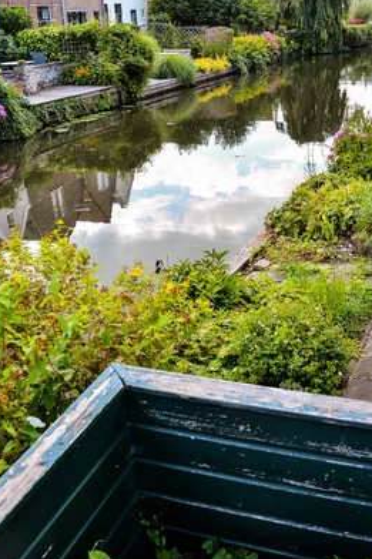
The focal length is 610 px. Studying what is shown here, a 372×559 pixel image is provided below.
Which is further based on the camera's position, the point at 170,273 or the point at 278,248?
the point at 278,248

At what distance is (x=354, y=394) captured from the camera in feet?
12.7

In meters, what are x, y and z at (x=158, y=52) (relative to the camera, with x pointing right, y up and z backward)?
(-1.10, 9.24, -24.70)

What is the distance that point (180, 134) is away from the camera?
54.0 feet

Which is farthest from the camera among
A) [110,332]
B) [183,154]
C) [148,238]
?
[183,154]

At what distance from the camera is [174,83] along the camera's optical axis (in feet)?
78.2

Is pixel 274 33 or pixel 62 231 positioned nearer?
pixel 62 231

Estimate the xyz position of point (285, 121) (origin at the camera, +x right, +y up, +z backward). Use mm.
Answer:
(2905, 4590, -17538)

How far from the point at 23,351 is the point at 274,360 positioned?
1.66 metres

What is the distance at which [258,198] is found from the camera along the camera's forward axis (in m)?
10.6

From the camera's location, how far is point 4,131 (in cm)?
1583

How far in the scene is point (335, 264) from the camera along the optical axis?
5999 millimetres

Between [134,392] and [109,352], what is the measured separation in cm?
119

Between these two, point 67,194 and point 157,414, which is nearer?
point 157,414

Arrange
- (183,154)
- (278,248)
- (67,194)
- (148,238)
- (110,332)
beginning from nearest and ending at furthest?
1. (110,332)
2. (278,248)
3. (148,238)
4. (67,194)
5. (183,154)

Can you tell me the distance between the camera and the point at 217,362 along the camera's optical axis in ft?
13.3

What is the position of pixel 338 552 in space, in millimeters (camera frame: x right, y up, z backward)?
(470, -840, -1876)

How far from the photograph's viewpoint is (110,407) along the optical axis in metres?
1.87

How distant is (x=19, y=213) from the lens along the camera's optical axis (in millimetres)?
10625

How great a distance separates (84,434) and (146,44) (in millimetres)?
21699

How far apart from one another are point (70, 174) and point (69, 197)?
167 cm

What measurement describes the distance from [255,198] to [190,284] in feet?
18.5

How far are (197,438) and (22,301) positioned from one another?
194 cm
